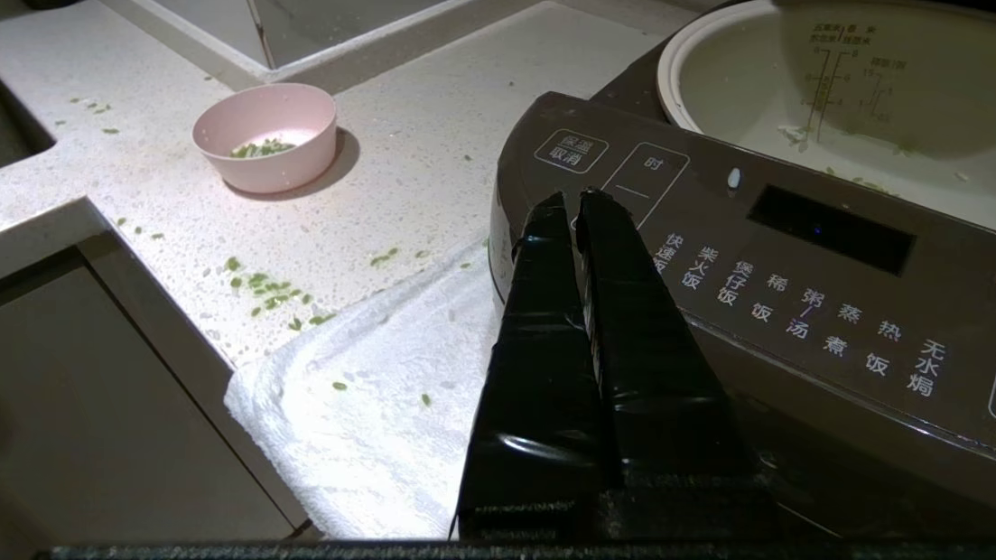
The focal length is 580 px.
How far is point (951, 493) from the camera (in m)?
0.13
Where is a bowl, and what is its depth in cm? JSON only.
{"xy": [266, 135], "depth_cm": 55.1}
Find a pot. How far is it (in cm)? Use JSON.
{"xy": [903, 100], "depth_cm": 38.2}
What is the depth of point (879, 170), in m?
0.40
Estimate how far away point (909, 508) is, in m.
0.13
